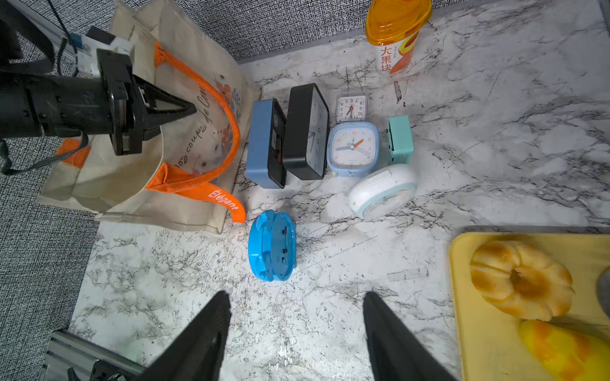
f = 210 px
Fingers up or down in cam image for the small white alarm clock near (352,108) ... up
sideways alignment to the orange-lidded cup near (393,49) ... 16.4 cm right
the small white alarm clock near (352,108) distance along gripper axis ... 37.6 cm
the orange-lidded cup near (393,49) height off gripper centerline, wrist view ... 11.9 cm up
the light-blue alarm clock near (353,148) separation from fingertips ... 33.3 cm
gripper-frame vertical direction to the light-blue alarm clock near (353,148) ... down
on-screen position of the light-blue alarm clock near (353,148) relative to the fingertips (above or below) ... above
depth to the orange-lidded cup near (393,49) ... 37.0 cm
